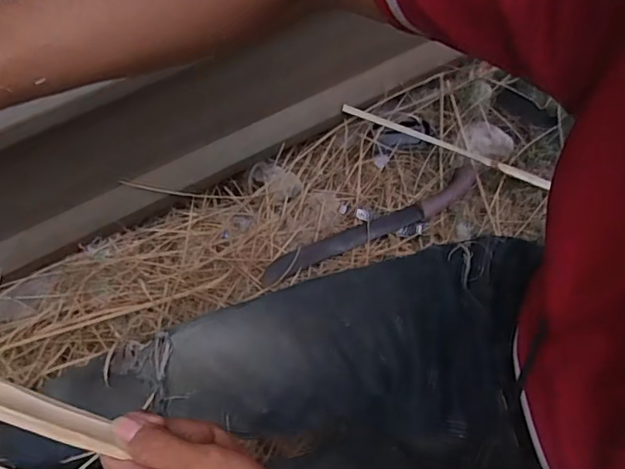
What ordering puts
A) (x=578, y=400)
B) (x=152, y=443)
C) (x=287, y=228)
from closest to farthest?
1. (x=152, y=443)
2. (x=578, y=400)
3. (x=287, y=228)

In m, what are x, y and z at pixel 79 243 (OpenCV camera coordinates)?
(-0.361, 0.015, 0.832)

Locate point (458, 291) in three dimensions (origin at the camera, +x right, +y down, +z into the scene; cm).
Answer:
(14.7, 5.7, 51.4)

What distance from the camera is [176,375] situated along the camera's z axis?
561 millimetres

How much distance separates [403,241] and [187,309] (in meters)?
0.370

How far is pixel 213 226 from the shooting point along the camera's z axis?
863 millimetres

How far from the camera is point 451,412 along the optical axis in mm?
466

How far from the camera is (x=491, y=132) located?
3.081 ft

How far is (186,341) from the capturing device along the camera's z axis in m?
0.579

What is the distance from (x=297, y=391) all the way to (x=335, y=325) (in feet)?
0.269

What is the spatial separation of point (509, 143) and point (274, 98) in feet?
1.424

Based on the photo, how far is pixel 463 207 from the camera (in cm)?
91.7

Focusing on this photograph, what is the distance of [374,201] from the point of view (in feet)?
2.967

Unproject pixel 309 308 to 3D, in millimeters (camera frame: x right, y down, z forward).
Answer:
(-3, 80, 567)

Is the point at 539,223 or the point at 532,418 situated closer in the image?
the point at 532,418

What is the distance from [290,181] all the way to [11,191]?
0.417 metres

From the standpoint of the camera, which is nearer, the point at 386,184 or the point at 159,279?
the point at 159,279

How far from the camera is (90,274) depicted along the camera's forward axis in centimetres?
83.4

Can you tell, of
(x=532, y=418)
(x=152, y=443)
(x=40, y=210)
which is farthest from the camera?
(x=40, y=210)

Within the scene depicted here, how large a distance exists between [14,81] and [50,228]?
546 mm

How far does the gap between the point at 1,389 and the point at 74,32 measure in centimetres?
20.8

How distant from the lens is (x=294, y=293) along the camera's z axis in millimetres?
595
